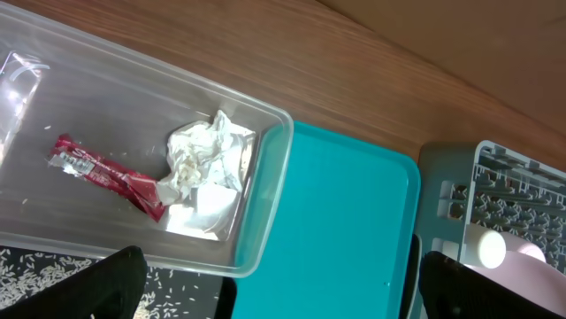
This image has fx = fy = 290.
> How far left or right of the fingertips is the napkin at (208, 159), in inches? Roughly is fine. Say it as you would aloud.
Left: four inches
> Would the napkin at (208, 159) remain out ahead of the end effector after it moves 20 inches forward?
Nope
